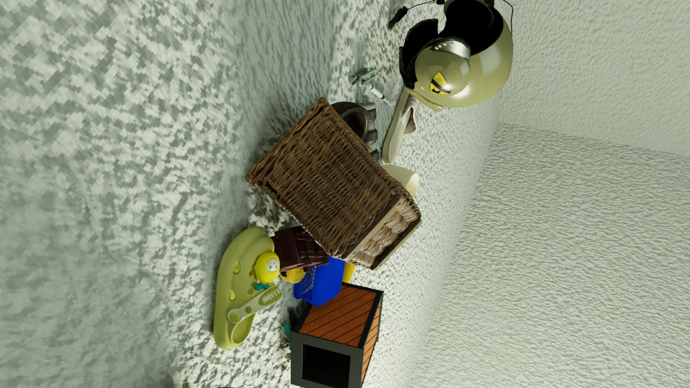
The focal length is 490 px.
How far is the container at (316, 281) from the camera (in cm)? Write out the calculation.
Opposite edges: (343, 260), (304, 301)
Actual span ≈ 10.8 cm
Span in the image = √((343 - 304)² + (301 - 260)²) = 57 px
Distance = focal length · actual span / span in the image = 490 · 10.8 / 57 = 92.8 cm
